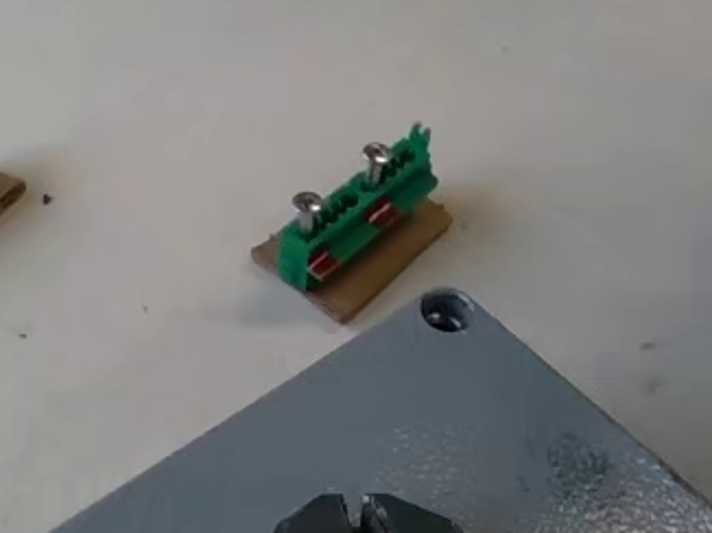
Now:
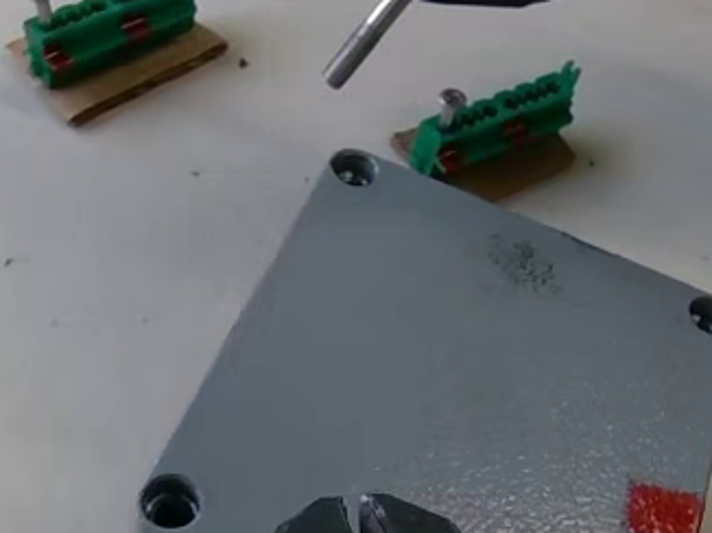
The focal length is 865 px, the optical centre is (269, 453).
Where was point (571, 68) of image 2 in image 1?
[419, 130]
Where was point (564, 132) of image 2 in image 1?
[434, 197]
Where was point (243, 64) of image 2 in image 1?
[47, 200]
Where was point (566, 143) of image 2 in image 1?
[442, 207]
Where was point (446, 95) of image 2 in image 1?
[299, 200]
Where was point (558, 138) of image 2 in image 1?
[429, 206]
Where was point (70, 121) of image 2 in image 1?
out of view
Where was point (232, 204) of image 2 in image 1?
[83, 373]
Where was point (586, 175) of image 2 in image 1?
[463, 239]
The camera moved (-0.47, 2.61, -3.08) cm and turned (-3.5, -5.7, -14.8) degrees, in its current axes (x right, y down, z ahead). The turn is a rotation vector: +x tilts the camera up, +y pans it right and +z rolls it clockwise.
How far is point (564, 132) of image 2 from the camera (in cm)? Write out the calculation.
Match in image 1: (434, 197)
Lens distortion: small
Without the rotation = (434, 197) rotated by (3.5, 5.7, 14.8) degrees = (599, 196)
Disparity in y = 196 - 132 = 64 px
Pixels from centre = 196 - 453 = -257 px
Depth = (focal length · move down - pixels from centre · move ahead) / disparity = (865 · 2.61 - (-257) · (-3.08)) / 64 = (2257.65 - 791.56) / 64 = 1466.09 / 64 = 22.9 cm
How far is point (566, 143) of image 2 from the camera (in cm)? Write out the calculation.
Match in image 1: (442, 207)
Lens distortion: small
Without the rotation = (442, 207) rotated by (3.5, 5.7, 14.8) degrees = (604, 208)
Disparity in y = 208 - 143 = 65 px
Pixels from centre = 208 - 453 = -245 px
Depth = (focal length · move down - pixels from centre · move ahead) / disparity = (865 · 2.61 - (-245) · (-3.08)) / 65 = (2257.65 - 754.6) / 65 = 1503.05 / 65 = 23.1 cm
